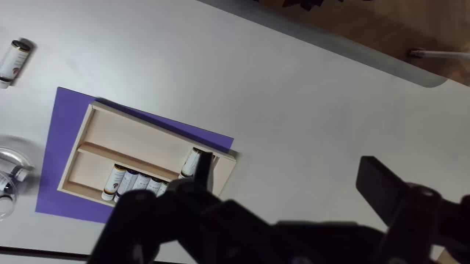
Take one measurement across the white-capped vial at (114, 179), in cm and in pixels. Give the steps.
True size ≈ 7.7 cm
Opposite edges: (105, 200), (121, 165)
Size in pixels = sqrt((121 - 105)^2 + (200 - 165)^2) = 38 px
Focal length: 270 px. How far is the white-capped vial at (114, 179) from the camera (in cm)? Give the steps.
Distance from the camera = focal length * true size / size in pixels = 270 * 7.7 / 38 = 54.7 cm
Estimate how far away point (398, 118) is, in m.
0.62
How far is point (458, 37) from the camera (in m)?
1.44
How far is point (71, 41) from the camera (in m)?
0.44
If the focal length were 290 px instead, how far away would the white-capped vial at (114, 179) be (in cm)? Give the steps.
Distance from the camera = focal length * true size / size in pixels = 290 * 7.7 / 38 = 58.8 cm
